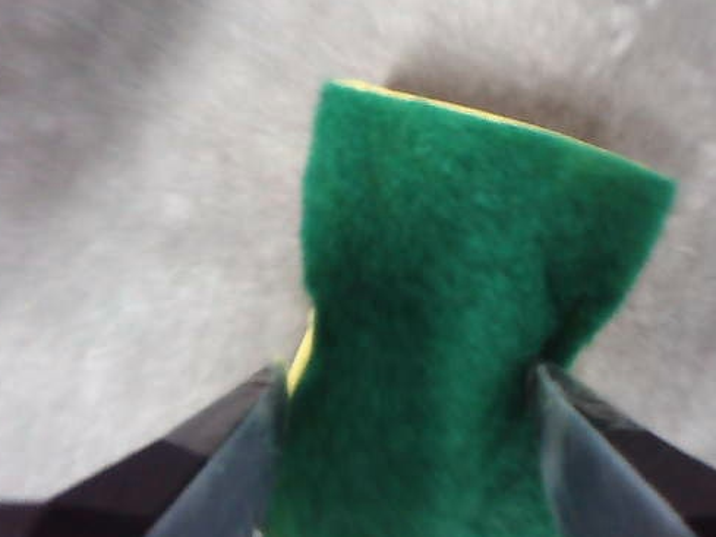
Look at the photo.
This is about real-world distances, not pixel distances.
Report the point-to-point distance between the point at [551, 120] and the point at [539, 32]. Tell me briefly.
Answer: Roughly 2.0 cm.
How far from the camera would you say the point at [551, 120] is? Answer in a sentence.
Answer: The point at [551, 120] sits about 14.7 cm away.
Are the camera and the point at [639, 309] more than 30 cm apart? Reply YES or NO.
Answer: NO
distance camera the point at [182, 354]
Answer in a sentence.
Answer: Its depth is about 16.3 cm.
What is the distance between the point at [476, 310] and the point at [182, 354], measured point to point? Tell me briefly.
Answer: 7.8 cm
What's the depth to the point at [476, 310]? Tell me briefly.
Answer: About 12.1 cm from the camera.
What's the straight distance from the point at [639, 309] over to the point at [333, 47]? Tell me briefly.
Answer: About 9.3 cm apart.
